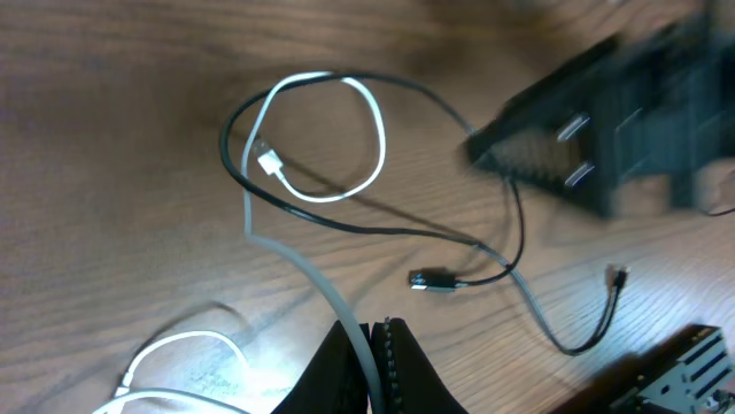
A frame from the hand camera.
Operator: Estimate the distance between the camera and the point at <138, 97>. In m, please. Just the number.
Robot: 0.250
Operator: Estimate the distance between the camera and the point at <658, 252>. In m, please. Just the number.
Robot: 0.460
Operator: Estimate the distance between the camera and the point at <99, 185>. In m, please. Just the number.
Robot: 0.235
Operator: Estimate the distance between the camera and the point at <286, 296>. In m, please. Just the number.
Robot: 0.274
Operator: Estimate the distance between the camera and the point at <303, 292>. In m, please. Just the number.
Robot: 0.280
